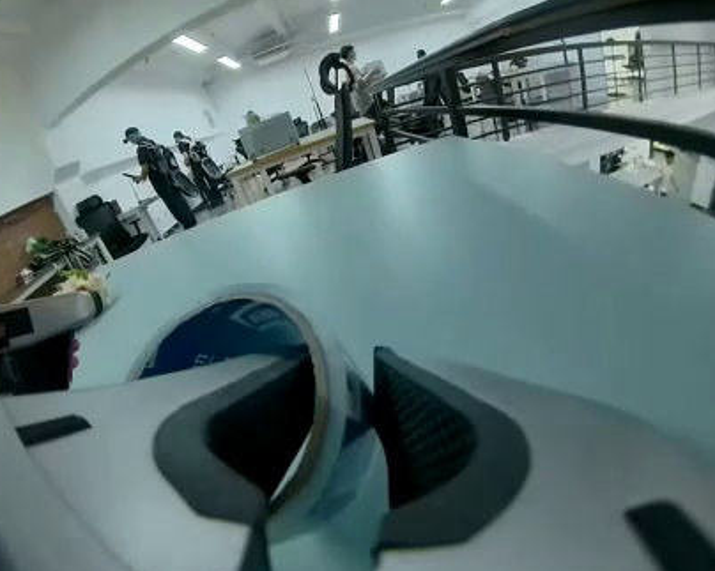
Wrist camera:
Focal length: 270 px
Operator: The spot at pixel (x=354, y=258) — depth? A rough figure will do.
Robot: approx. 12 inches
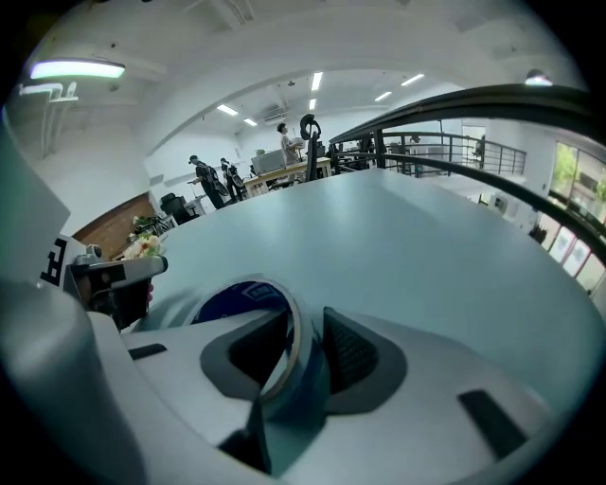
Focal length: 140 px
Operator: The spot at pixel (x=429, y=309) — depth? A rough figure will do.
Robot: approx. 3 inches
